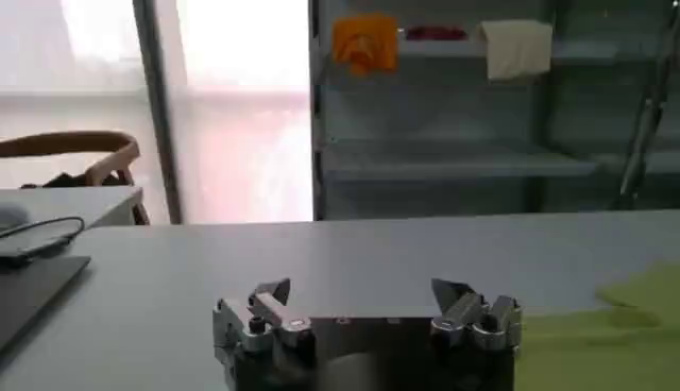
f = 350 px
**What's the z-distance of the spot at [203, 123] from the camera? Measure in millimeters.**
~1588 mm

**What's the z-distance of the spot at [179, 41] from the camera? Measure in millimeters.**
~1473 mm

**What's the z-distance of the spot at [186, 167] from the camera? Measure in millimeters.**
~1655 mm

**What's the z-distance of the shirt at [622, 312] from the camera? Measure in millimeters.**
~335 mm

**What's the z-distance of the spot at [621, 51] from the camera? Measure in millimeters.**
~1051 mm

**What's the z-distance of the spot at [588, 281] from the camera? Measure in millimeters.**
~394 mm

